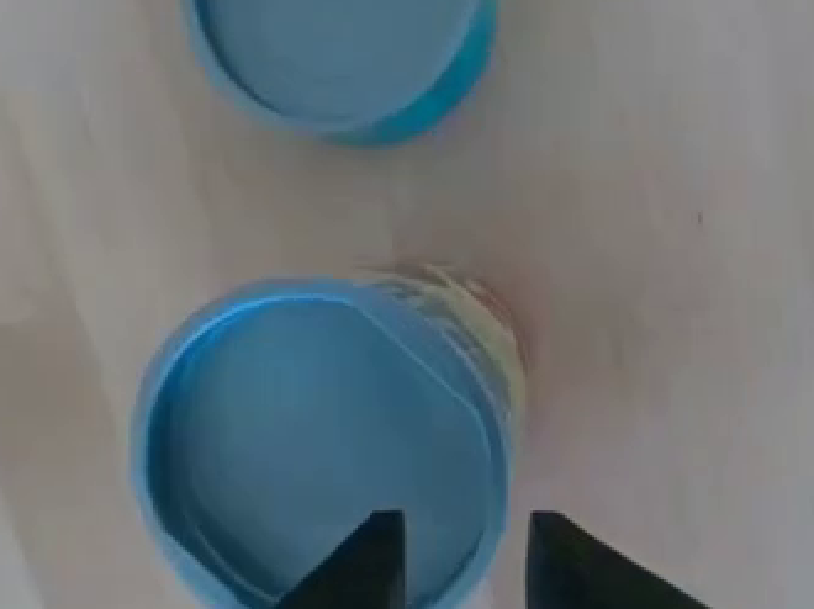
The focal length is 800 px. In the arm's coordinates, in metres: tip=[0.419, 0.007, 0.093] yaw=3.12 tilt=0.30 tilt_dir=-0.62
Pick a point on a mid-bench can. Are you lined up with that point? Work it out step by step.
Mid-bench can: at (324, 449)
Going straight down, the gripper lands at: (489, 507)
Error right in the image: about -0.028 m
Error up in the image: about 0.007 m
Image right, in the arm's axes = (cos(yaw), sin(yaw)) = (cos(3.12), sin(3.12)) = (-1.000, 0.022)
Image up, in the arm's axes = (-sin(yaw), cos(yaw)) = (-0.022, -1.000)
Move = error right * image right + error up * image up = -0.028 * (-1.000, 0.022) + 0.007 * (-0.022, -1.000) = (0.028, -0.008) m
Target = tip + move = (0.419, 0.007) + (0.028, -0.008) = (0.447, -0.001) m
Distance to move = sqrt(0.028^2 + (-0.008)^2) = 0.029 m
Lined up (within 0.02 m)? 0.029 >= 0.02, so no
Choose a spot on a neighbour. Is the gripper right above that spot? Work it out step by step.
Neighbour: at (339, 40)
Going straight down, the gripper lands at: (489, 507)
Error right in the image: about -0.041 m
Error up in the image: about 0.085 m
Image right, in the arm's axes = (cos(yaw), sin(yaw)) = (cos(3.12), sin(3.12)) = (-1.000, 0.022)
Image up, in the arm's axes = (-sin(yaw), cos(yaw)) = (-0.022, -1.000)
Move = error right * image right + error up * image up = -0.041 * (-1.000, 0.022) + 0.085 * (-0.022, -1.000) = (0.039, -0.086) m
Target = tip + move = (0.419, 0.007) + (0.039, -0.086) = (0.458, -0.079) m
Distance to move = sqrt(0.039^2 + (-0.086)^2) = 0.094 m
Lined up (within 0.02 m)? 0.094 >= 0.02, so no
